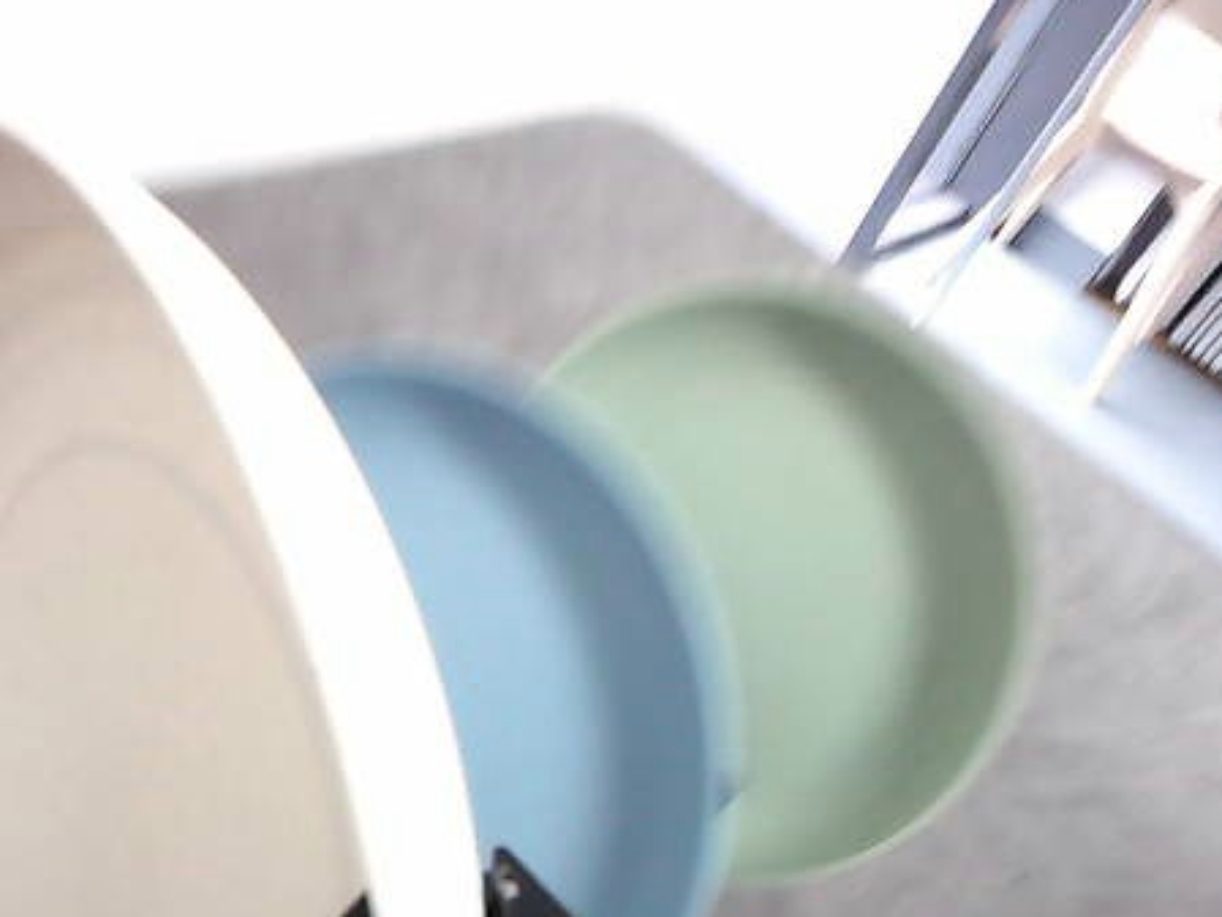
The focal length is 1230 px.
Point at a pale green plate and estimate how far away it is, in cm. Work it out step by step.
Pixel: (820, 455)
Edges: (727, 290), (923, 818)
Size in the image = sqrt((923 - 727)^2 + (818 - 290)^2) = 563 px
True size ≈ 18.2 cm
Depth = focal length * true size / size in the image = 1230 * 18.2 / 563 = 39.8 cm
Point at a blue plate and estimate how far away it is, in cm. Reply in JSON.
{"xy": [564, 605], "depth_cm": 31.2}
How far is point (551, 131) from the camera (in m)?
0.842
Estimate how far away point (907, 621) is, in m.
0.408
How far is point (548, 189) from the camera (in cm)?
78.8
